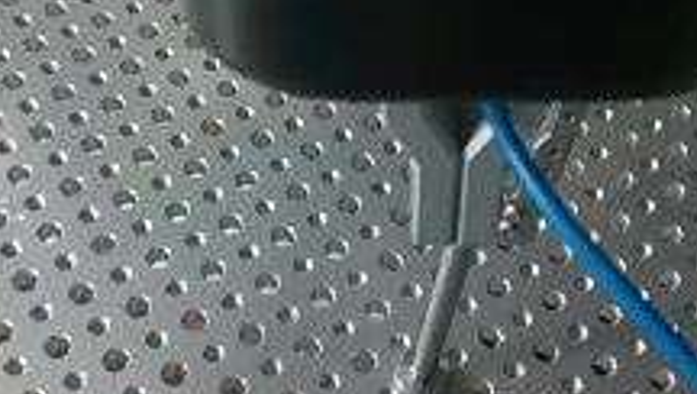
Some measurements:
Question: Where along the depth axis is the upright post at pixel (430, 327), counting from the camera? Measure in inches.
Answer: Roughly 11.6 inches

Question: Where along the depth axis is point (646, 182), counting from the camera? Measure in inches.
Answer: Roughly 14.9 inches

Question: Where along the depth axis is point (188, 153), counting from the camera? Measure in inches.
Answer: Roughly 14.8 inches

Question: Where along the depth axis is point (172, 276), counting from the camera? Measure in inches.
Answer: Roughly 13.7 inches

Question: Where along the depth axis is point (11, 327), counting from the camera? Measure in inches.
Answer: Roughly 13.2 inches

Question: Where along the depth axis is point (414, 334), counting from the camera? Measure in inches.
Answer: Roughly 13.4 inches

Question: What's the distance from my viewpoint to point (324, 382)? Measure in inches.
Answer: Roughly 13.1 inches

